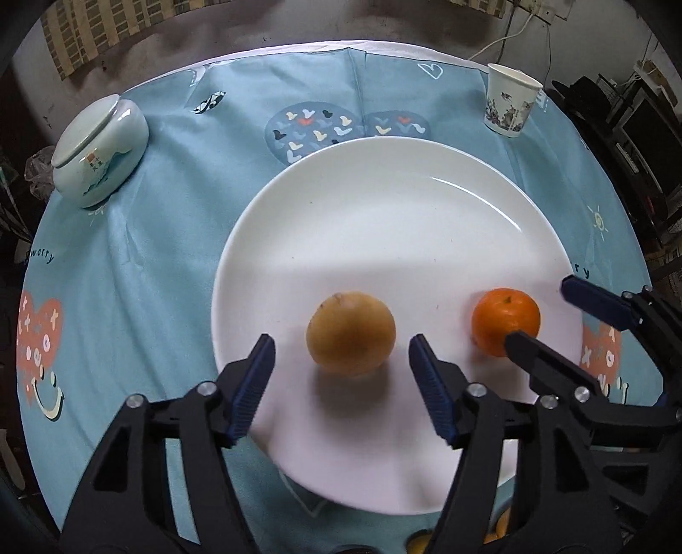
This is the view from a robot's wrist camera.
Looking at this photo, what's the depth of pixel <372, 105>? In cm, please. Format: JSON -> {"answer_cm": 24.6}
Pixel <244, 370> and pixel <470, 262>: which one is nearer to the camera? Format: JSON -> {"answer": "pixel <244, 370>"}
Pixel <443, 396> vs pixel <483, 306>: is the first one farther from the camera? Format: JSON -> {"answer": false}
